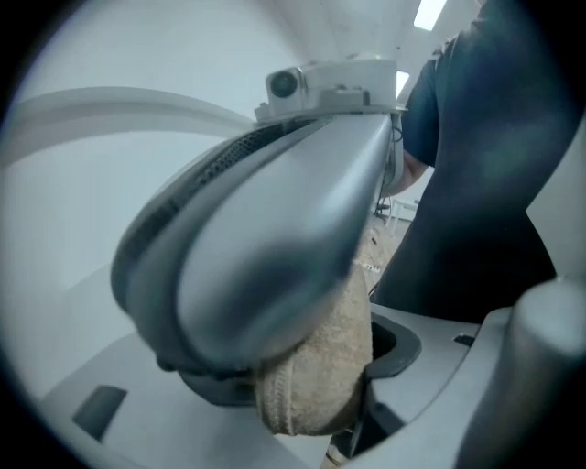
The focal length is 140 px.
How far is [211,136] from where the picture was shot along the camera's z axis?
0.742 meters

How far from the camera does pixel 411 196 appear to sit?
2.804 metres

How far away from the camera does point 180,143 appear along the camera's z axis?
57.3 cm

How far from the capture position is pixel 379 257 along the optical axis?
6.836ft

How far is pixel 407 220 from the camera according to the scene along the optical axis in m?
3.125

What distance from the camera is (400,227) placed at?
2943 mm

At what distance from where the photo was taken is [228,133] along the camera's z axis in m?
0.863

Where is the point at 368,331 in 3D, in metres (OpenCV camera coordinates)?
(0.030, 0.042, 0.048)

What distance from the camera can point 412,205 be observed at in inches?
99.08

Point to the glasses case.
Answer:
[321,356]
